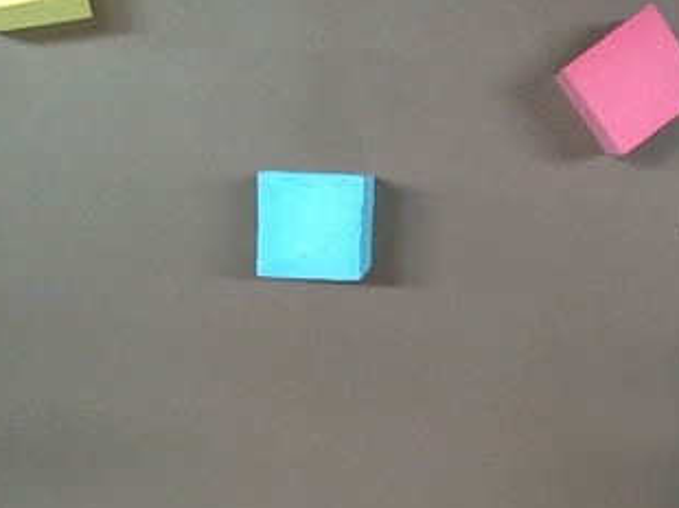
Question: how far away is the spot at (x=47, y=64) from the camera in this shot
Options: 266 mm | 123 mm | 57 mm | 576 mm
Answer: 576 mm

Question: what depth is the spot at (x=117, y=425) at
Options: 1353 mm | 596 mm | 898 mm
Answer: 596 mm

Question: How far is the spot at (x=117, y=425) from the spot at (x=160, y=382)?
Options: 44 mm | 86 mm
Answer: 44 mm

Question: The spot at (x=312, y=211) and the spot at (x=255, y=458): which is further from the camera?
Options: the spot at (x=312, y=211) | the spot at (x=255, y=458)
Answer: the spot at (x=255, y=458)

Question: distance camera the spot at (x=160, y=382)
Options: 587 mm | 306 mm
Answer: 587 mm

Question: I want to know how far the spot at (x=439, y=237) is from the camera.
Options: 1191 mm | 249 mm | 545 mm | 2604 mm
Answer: 545 mm

